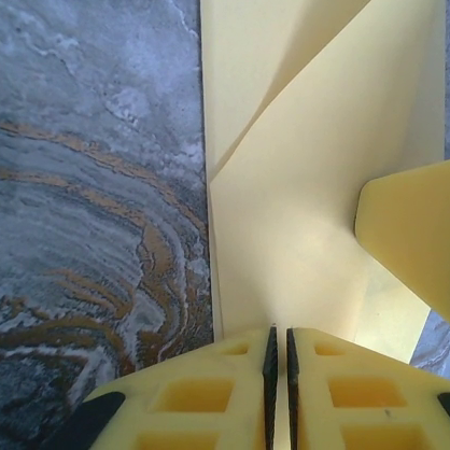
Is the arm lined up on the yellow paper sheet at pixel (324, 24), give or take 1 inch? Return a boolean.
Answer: False
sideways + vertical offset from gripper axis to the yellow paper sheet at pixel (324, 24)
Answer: Right: 1.0 centimetres, up: 6.4 centimetres.
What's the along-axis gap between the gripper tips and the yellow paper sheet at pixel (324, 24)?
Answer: 4.0 centimetres.
